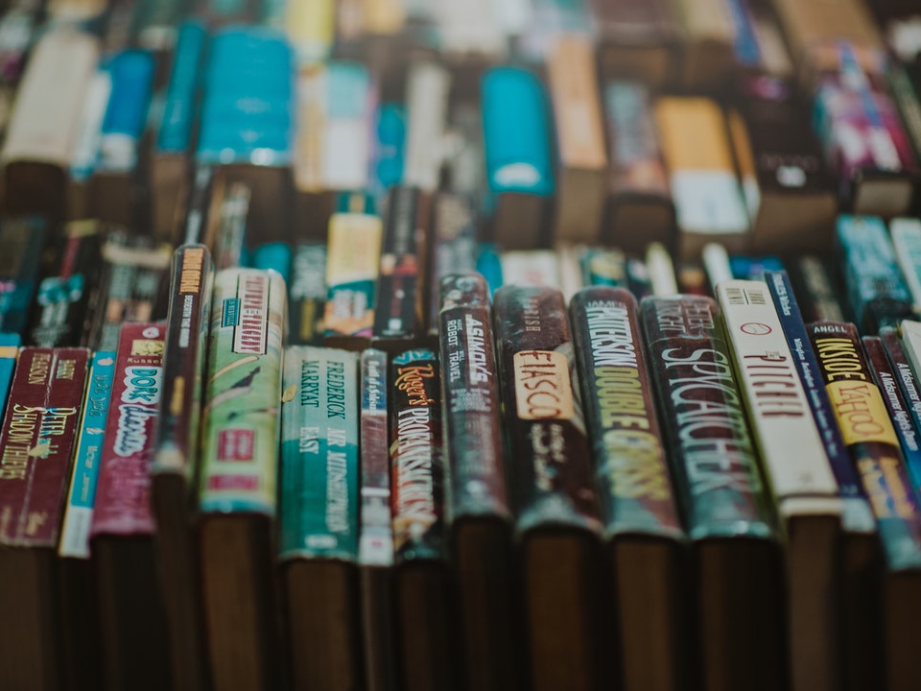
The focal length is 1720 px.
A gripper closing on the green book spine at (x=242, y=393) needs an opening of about 35 mm.
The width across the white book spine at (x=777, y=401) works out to 28 mm.
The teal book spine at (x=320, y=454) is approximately 37 mm in width.
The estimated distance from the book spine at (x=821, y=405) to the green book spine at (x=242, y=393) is 276 mm.
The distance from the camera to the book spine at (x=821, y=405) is 819 mm.
